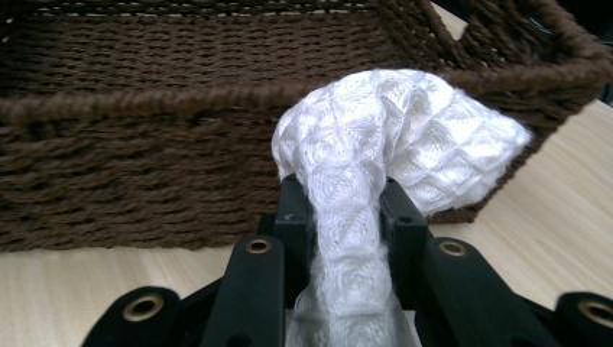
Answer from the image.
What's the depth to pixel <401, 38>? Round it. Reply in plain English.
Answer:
The camera sees pixel <401, 38> at a depth of 29 cm.
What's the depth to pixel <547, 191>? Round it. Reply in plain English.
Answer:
The camera sees pixel <547, 191> at a depth of 24 cm.
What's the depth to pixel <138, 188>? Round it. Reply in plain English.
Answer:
The camera sees pixel <138, 188> at a depth of 15 cm.
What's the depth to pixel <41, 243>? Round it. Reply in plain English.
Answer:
The camera sees pixel <41, 243> at a depth of 18 cm.
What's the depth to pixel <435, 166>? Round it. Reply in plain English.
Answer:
The camera sees pixel <435, 166> at a depth of 9 cm.
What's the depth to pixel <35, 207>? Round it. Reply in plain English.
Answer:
The camera sees pixel <35, 207> at a depth of 14 cm.
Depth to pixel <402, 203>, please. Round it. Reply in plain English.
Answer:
Seen from the camera, pixel <402, 203> lies at a depth of 8 cm.
